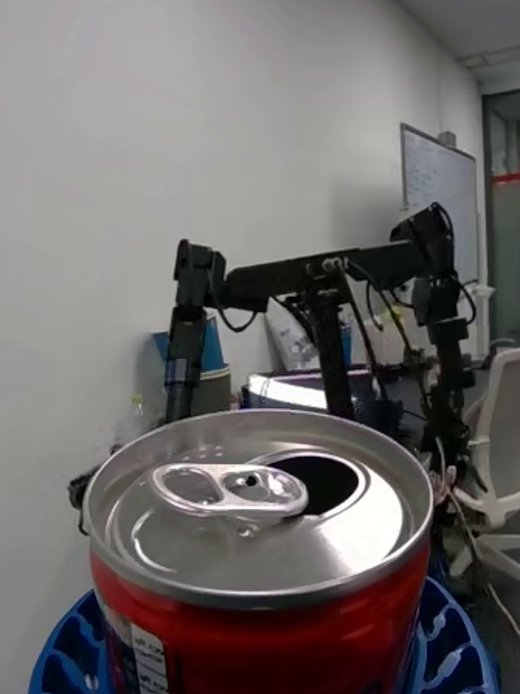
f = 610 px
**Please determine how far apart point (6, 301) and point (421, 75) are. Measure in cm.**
~378 cm

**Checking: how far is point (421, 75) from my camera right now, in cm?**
~428 cm

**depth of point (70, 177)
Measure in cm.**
~158 cm

